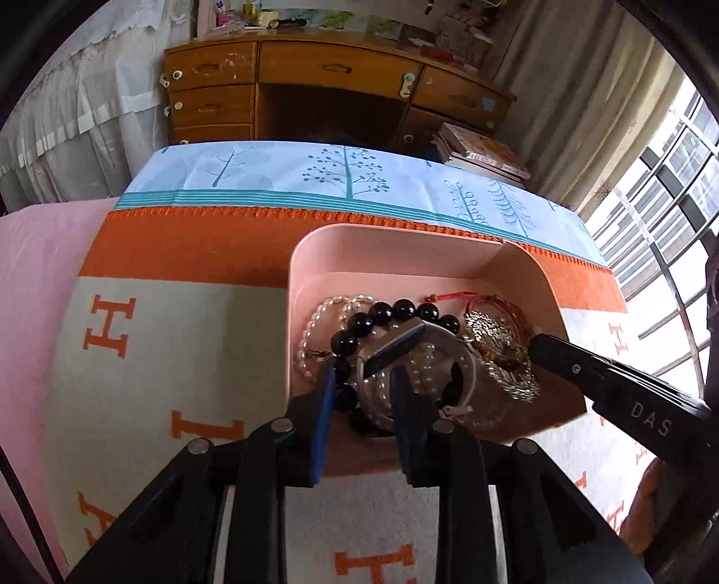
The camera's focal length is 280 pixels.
### Give me the range from the camera to the pink tray at column 315, row 252. Answer in a sentence.
It's 15.6cm away.

### Estimate the camera's range to pixel column 388, row 164. Tell me briefly.
Roughly 27.5cm from the viewpoint.

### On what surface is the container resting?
It rests on a surface covered with an orange and off-white cloth bearing letter-like motifs.

### What's the camera's distance to the stiff pink watch at column 467, row 371? Answer in a sentence.
The depth is 14.1cm.

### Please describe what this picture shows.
A black gripper is positioned over an open container holding a watch, beaded strands and other jewellery, with a wooden desk and a curtained window in the background.

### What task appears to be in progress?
Handling a watch among jewellery

### So how much further back is pixel column 515, row 236 than pixel column 215, row 452, then? Answer in a sentence.
Pixel column 515, row 236 is 19.7cm farther back.

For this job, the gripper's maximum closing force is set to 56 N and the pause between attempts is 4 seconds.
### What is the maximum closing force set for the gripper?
56 N

